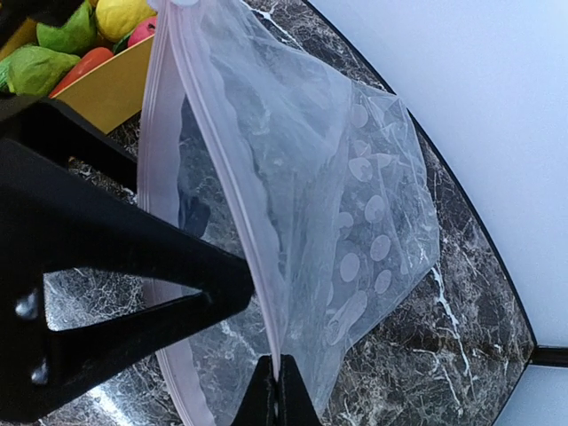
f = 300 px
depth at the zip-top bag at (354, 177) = 34.2 centimetres.
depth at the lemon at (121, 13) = 25.7 centimetres.
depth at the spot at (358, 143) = 35.7 centimetres.
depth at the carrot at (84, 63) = 25.2 centimetres.
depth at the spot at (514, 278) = 41.7 centimetres.
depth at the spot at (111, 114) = 24.9 centimetres.
